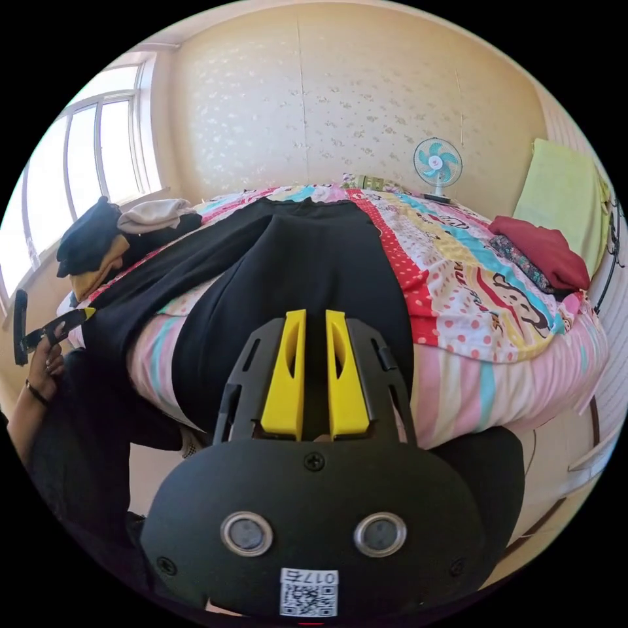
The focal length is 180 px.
Where along the depth axis is point x=432, y=296, counting from the camera? Reply in plain English.
Roughly 163 mm from the viewpoint.
distance from camera to point x=163, y=280? Reply in plain English.
222 mm from the camera.
What depth does the camera see point x=375, y=265 at? Reply in plain English.
About 208 mm.
What's the distance from my viewpoint to point x=378, y=301? Reply in plain English.
Estimated at 163 mm.
